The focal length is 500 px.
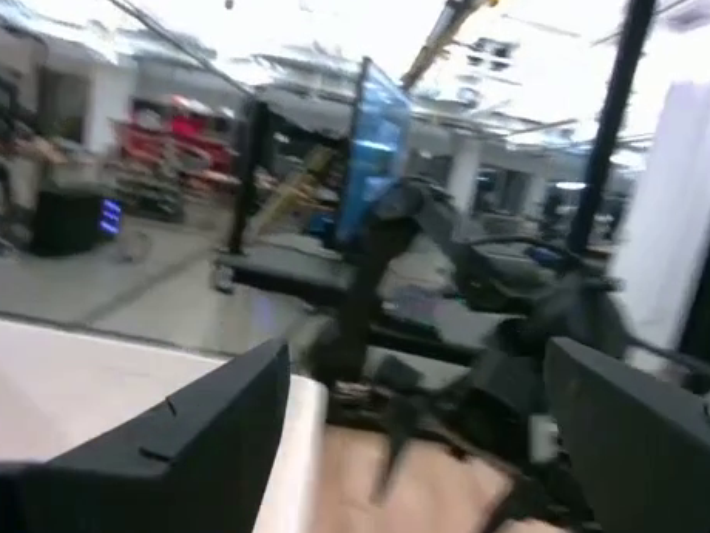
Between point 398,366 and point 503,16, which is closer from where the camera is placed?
point 398,366

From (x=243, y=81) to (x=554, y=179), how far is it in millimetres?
3183

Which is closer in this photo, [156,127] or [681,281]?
[681,281]

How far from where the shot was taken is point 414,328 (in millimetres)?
1216

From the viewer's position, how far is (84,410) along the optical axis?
0.489 m

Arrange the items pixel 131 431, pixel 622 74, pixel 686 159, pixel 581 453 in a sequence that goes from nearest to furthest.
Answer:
pixel 131 431
pixel 581 453
pixel 622 74
pixel 686 159

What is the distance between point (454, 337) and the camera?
122.3 cm

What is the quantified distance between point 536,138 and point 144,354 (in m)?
4.946

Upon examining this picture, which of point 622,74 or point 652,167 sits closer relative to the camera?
point 622,74

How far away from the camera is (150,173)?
5159mm

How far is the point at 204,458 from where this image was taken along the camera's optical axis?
0.213 feet

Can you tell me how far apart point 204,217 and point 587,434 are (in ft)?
17.863

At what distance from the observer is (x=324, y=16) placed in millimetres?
4652

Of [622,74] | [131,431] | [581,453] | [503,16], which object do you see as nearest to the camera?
[131,431]

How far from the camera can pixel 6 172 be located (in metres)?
4.227

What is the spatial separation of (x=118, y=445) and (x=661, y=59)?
4688 mm

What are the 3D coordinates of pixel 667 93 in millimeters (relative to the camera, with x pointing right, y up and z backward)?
(2399, 1327, -3712)

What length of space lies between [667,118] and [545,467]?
425.6cm

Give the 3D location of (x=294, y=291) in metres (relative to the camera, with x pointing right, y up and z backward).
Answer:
(-0.149, -0.061, -1.240)

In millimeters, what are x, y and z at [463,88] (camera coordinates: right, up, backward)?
(1055, 1717, -4795)

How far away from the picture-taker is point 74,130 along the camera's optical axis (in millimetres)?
4839

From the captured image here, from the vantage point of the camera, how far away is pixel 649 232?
12.733 ft

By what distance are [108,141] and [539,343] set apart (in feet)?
18.174
